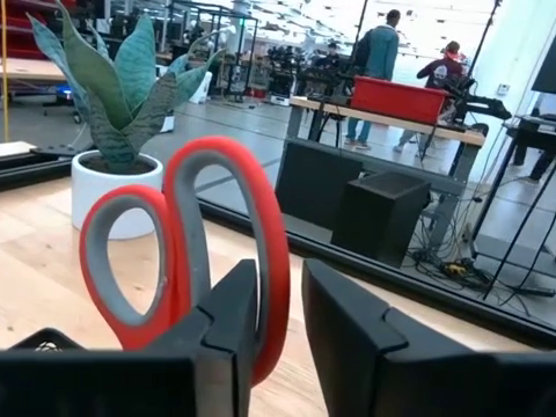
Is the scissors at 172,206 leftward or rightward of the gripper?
The answer is left.
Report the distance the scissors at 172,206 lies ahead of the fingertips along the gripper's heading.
17 mm along the approach axis.
